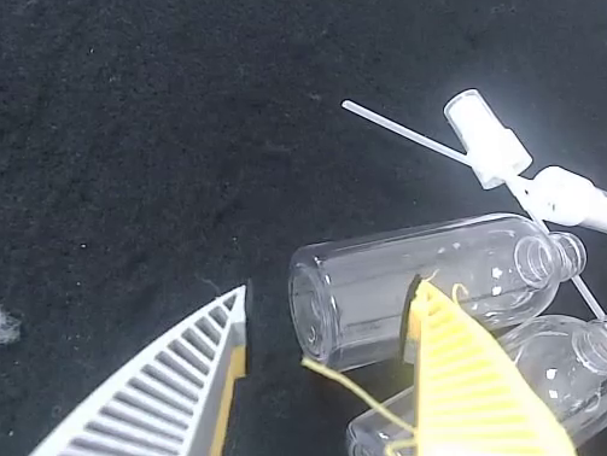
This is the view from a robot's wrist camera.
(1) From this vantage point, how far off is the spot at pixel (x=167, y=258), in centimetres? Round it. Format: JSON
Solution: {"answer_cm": 19}
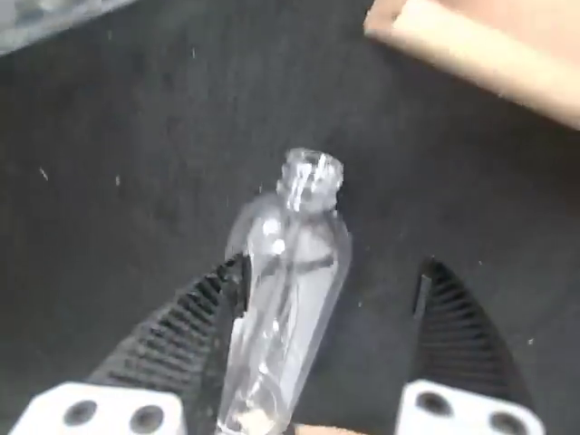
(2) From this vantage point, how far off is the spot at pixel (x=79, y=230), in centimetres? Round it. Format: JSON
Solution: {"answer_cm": 17}
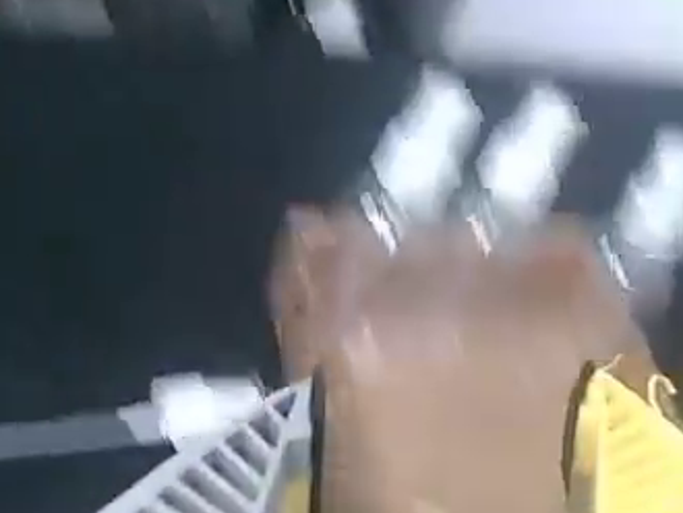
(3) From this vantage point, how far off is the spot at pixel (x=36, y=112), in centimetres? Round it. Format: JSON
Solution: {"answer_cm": 47}
